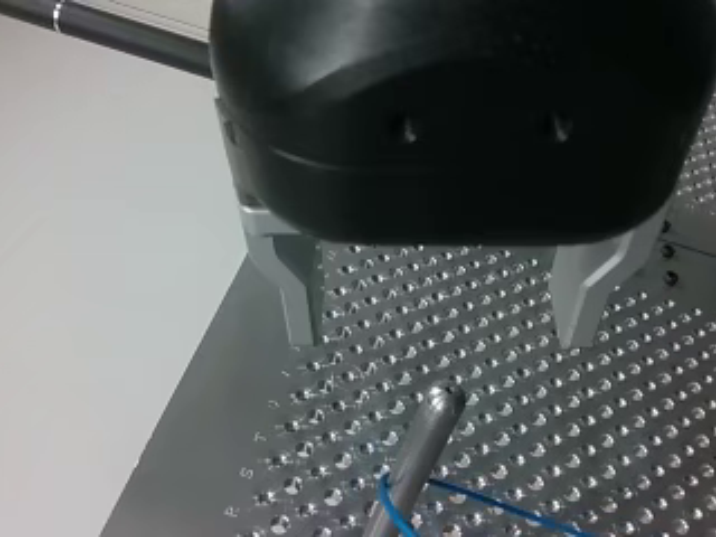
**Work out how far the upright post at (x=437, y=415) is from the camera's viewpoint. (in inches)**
7.4 in.

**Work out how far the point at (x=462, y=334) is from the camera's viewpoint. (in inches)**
16.2 in.

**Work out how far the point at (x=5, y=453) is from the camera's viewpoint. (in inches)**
13.4 in.

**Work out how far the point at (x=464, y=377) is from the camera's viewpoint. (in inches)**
15.3 in.

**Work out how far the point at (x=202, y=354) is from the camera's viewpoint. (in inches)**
14.6 in.

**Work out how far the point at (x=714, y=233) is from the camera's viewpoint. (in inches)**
21.0 in.

